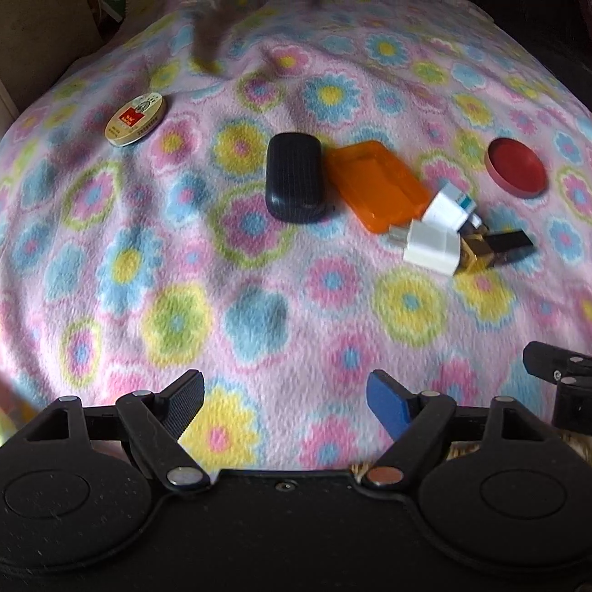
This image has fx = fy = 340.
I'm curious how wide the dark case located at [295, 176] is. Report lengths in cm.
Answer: 4.6
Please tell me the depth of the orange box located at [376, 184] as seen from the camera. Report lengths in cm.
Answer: 25.0
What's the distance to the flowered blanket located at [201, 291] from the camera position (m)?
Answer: 0.225
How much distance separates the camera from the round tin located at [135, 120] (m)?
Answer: 0.291
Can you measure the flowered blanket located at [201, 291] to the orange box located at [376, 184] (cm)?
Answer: 15.6
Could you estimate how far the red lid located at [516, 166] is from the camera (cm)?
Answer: 28.1
